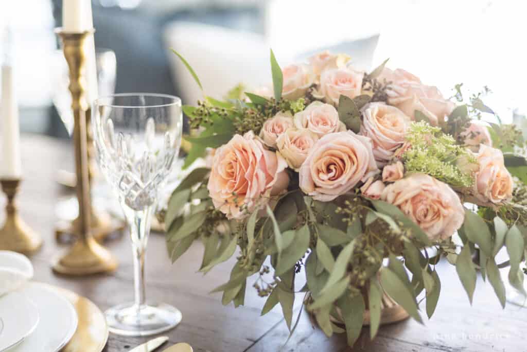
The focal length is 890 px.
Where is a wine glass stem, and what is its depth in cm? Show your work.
Position in the image: (140, 251)
Opposite edges: (138, 313), (141, 211)
Apparent span = sqrt((141 - 138)^2 + (313 - 211)^2) = 102 px
True span: about 9.0 cm
Depth = focal length * true span / apparent span = 890 * 9.0 / 102 = 78.5 cm
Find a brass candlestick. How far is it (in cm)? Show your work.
Position in the image: (84, 241)
Opposite edges: (73, 32), (86, 273)
Apparent span = sqrt((86 - 73)^2 + (273 - 32)^2) = 241 px
True span: about 23.5 cm
Depth = focal length * true span / apparent span = 890 * 23.5 / 241 = 86.8 cm
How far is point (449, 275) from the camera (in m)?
0.868
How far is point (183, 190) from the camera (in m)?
0.802
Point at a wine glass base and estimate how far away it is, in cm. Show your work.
Position in the image: (141, 319)
Opposite edges: (106, 321), (181, 317)
Apparent span = sqrt((181 - 106)^2 + (321 - 317)^2) = 75 px
True span: about 6.5 cm
Depth = focal length * true span / apparent span = 890 * 6.5 / 75 = 77.1 cm
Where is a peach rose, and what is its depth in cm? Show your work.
Position in the image: (245, 176)
Opposite edges: (221, 211), (265, 148)
Apparent span = sqrt((265 - 221)^2 + (211 - 148)^2) = 77 px
True span: about 6.0 cm
Depth = focal length * true span / apparent span = 890 * 6.0 / 77 = 69.4 cm
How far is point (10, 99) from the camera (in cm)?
92.2
